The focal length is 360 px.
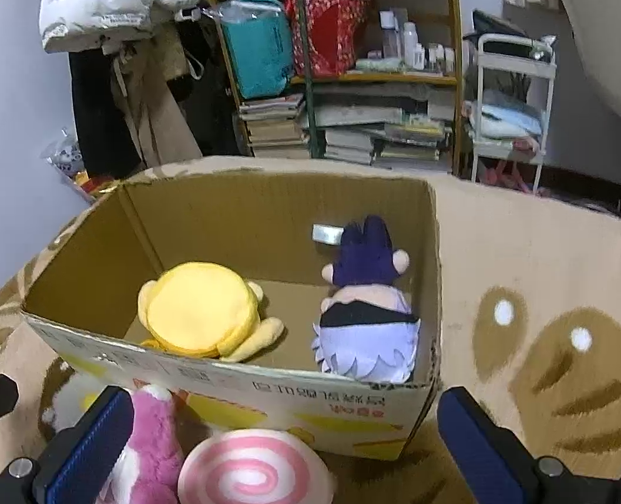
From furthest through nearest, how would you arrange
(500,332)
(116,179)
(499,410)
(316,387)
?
(116,179) > (500,332) > (499,410) > (316,387)

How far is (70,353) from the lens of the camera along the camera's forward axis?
0.189m

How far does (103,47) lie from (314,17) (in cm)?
58.1

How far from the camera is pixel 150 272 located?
1.043ft

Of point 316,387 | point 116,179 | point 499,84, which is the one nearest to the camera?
point 316,387

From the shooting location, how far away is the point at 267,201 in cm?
25.7

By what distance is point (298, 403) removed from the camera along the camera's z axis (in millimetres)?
149

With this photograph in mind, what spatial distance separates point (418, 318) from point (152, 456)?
0.561 ft

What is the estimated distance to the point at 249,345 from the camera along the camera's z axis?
0.246 meters

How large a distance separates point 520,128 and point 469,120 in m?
0.157

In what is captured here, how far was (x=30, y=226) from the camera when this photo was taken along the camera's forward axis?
973 millimetres

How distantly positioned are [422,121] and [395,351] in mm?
961

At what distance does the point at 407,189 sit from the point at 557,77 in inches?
46.62

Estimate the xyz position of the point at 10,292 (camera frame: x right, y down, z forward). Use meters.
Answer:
(-0.425, 0.047, 0.385)

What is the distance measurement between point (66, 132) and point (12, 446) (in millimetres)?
1175

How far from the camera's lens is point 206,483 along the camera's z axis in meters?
0.150

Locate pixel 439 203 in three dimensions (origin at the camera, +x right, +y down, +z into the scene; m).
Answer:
(0.150, -0.058, 0.400)

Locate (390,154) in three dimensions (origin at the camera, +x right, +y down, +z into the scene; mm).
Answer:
(250, -303, 1081)

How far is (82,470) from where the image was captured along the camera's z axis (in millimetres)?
63

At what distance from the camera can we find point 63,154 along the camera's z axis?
967 mm

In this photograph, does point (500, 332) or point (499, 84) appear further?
point (499, 84)

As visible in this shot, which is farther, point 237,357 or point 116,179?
point 116,179

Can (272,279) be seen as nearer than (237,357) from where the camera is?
No
